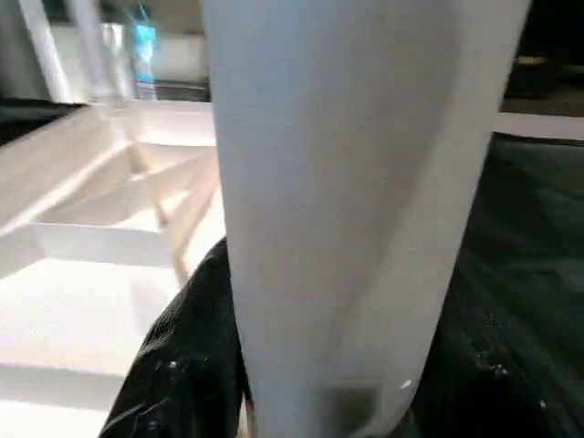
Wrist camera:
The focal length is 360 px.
Of the two, the spot at column 513, row 97 and the spot at column 553, row 363, which is closest to the camera?
Answer: The spot at column 553, row 363
Distance from camera: which is greater, the spot at column 185, row 122 or the spot at column 526, row 44?
Answer: The spot at column 526, row 44
How much distance lies between the spot at column 553, row 363 and the spot at column 513, row 97, point to point?
Answer: 0.896 meters
Could you work out the distance between the spot at column 474, row 236 and the spot at column 549, row 161?
Answer: 0.255 meters
From this vantage point, how far off is the spot at column 474, row 236?
Answer: 0.334 meters
From the camera, how far is the spot at column 549, row 161?
Answer: 0.484 meters
